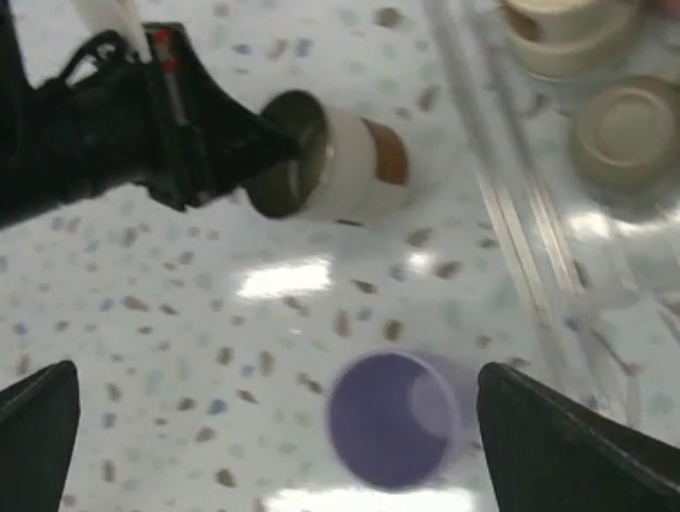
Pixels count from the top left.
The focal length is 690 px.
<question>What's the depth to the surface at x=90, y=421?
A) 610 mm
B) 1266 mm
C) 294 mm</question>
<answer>A) 610 mm</answer>
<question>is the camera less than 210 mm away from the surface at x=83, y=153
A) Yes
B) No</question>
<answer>B) No</answer>
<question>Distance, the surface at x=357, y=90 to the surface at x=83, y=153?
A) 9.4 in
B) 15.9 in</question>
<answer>A) 9.4 in</answer>
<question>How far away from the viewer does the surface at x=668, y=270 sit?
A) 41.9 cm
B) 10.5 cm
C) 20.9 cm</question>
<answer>A) 41.9 cm</answer>
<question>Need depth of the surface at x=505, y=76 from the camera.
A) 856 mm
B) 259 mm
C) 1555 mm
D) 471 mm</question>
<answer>D) 471 mm</answer>
